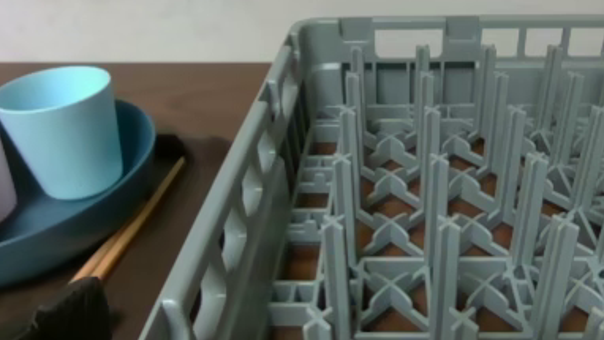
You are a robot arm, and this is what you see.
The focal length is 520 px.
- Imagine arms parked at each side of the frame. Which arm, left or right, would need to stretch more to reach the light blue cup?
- Right.
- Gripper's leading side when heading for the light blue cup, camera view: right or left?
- Left.
